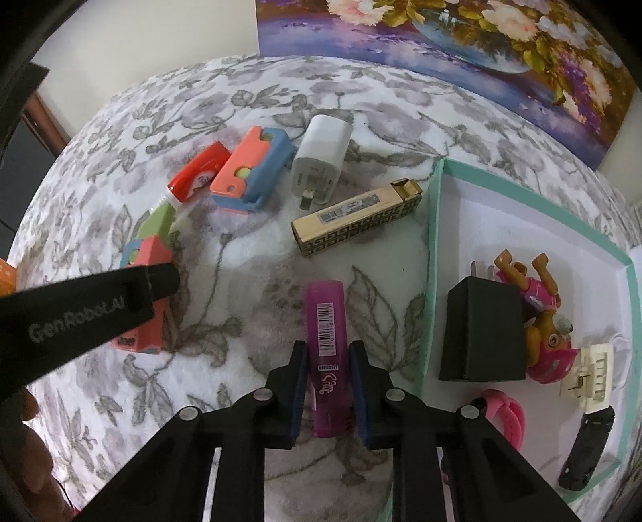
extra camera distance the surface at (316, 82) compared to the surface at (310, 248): 79 mm
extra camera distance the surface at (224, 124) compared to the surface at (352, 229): 56 mm
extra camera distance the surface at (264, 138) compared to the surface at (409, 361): 31 mm
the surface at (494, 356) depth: 92 mm
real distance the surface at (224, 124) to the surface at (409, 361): 258 mm
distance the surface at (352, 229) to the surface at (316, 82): 216 mm
